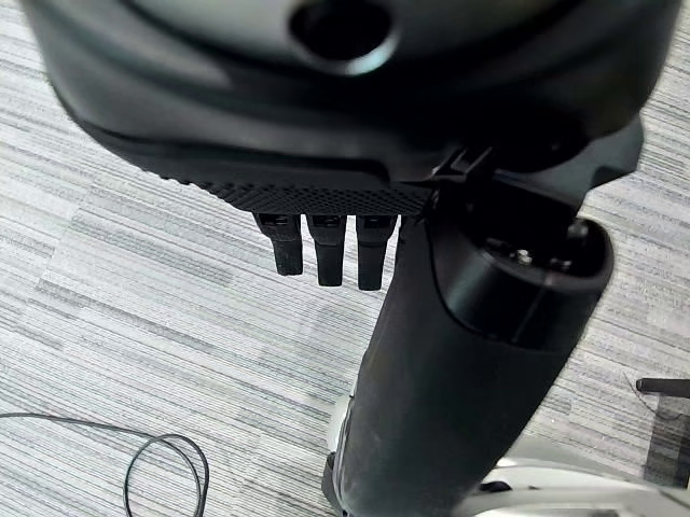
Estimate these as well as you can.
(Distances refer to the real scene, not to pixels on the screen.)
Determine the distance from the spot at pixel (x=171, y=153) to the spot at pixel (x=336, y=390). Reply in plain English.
The 3D distance between the spot at pixel (x=171, y=153) and the spot at pixel (x=336, y=390) comes to 46 cm.

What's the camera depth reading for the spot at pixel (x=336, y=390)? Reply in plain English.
The z-distance from the camera to the spot at pixel (x=336, y=390) is 48 cm.

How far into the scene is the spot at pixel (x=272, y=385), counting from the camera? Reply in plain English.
Relative to the camera, the spot at pixel (x=272, y=385) sits at a depth of 48 cm.

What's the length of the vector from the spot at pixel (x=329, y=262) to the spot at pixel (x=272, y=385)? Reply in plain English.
The segment joining the spot at pixel (x=329, y=262) and the spot at pixel (x=272, y=385) has a length of 38 cm.

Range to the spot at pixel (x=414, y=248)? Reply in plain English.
From where the picture was taken, the spot at pixel (x=414, y=248) is about 6 cm away.

